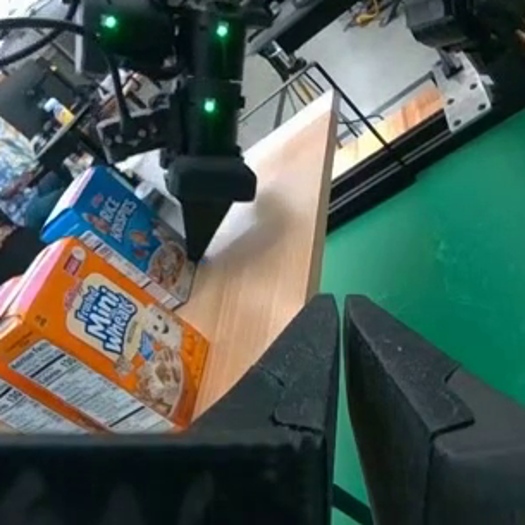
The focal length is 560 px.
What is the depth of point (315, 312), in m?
0.10
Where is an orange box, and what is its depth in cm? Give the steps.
Position in the image: (86, 336)
Endpoints: (20, 290), (195, 397)
Size in the image = √((195 - 20)² + (397 - 290)²) = 205 px
Physical size ≈ 12.4 cm
Depth = focal length × physical size / size in the image = 560 × 12.4 / 205 = 33.9 cm
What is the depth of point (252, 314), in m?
0.38
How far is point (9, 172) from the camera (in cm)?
430.1
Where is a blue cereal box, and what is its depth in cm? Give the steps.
Position in the image: (102, 216)
Endpoints: (61, 196), (193, 268)
Size in the image = √((193 - 61)² + (268 - 196)²) = 150 px
Physical size ≈ 12.5 cm
Depth = focal length × physical size / size in the image = 560 × 12.5 / 150 = 46.7 cm
